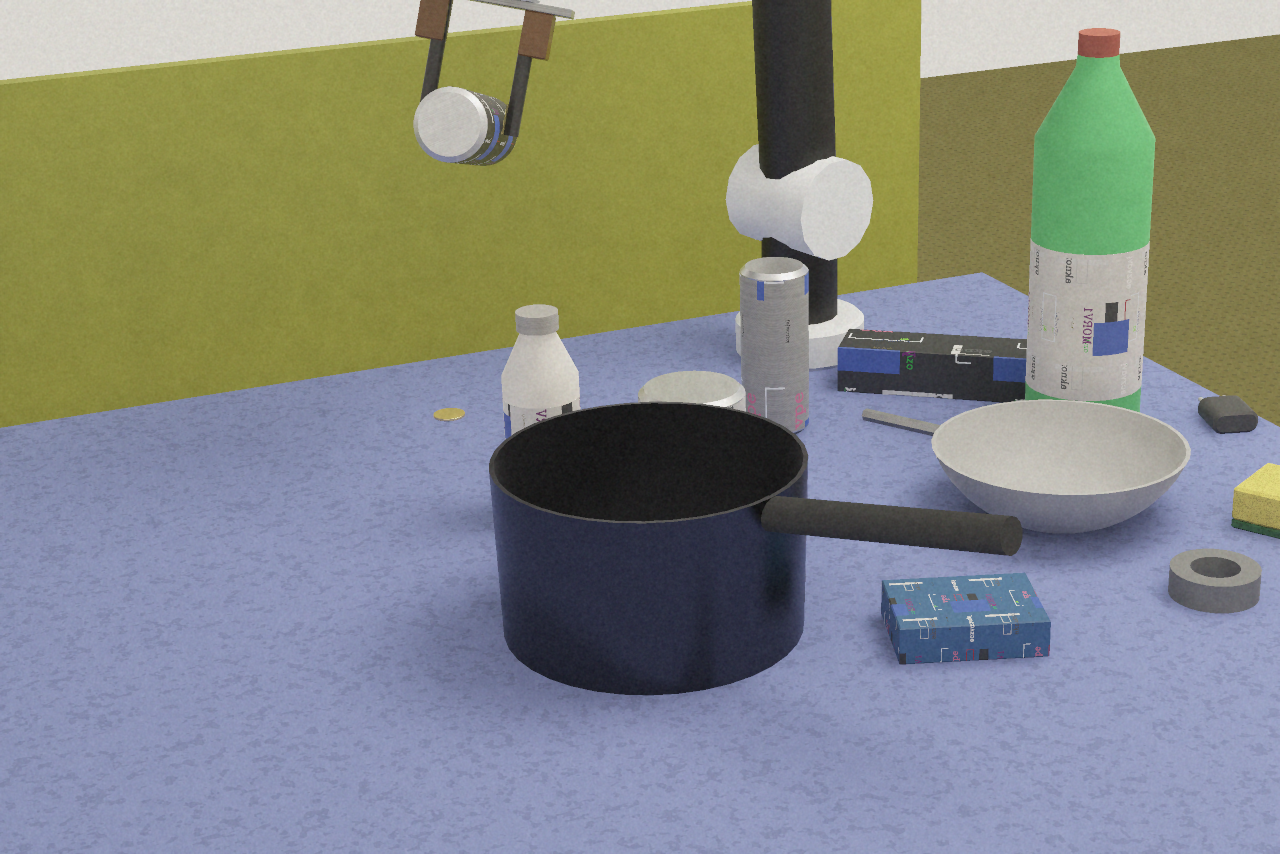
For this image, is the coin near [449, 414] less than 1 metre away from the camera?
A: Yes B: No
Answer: B
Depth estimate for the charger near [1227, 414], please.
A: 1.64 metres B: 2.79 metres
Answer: A
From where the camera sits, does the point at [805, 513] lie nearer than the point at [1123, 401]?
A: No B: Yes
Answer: B
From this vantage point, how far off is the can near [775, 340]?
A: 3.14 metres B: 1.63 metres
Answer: B
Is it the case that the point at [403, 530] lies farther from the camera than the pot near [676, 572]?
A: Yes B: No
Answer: A
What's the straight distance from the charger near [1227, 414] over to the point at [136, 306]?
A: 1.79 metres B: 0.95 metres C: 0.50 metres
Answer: B
